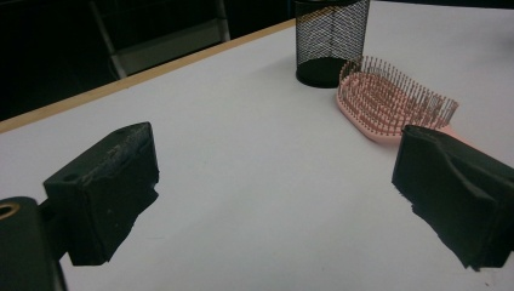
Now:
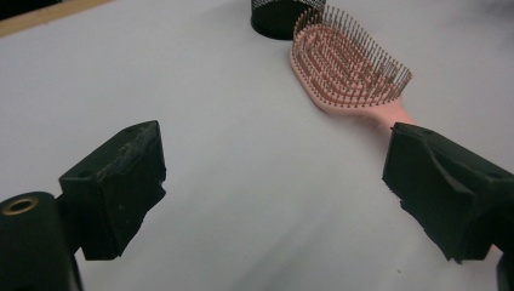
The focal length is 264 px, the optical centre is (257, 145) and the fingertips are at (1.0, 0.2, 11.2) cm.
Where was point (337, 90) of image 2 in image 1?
[386, 122]
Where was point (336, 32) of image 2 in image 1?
[377, 76]
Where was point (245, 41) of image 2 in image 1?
[292, 91]
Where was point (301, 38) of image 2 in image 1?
[345, 83]
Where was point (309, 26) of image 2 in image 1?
[352, 73]
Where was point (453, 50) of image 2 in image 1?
[494, 84]
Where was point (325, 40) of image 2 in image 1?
[367, 83]
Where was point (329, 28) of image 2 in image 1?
[369, 74]
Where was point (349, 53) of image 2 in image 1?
[392, 92]
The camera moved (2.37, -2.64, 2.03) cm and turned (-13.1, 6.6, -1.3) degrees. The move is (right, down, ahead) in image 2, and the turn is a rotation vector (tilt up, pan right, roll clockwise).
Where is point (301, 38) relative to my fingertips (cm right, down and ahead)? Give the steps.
Match in image 1: (345, 83)
Lens distortion: small
Corrected for the turn = (345, 83) rotated by (13.1, -6.6, 1.3) degrees = (320, 20)
Parallax in x = 320 - 301 = 19 px
Pixels from centre = 320 - 257 = 63 px
Depth = (focal length · move right - pixels from centre · move ahead) / parallax = (264 · 2.37 - 63 · 2.03) / 19 = (625.68 - 127.89) / 19 = 497.79 / 19 = 26.2 cm
Right of the camera = (x - centre x) · depth / focal length = (301 - 257) · 26.2 / 264 = 4.4 cm
Down from the camera = (y - centre y) · depth / focal length = (38 - 145) · 26.2 / 264 = -10.6 cm
Offset = (right, down, depth) - fingertips = (4.4, -10.6, 26.2) - (1.0, 0.2, 11.2) = (3.4, -10.8, 15.0) cm
Between the fingers? no
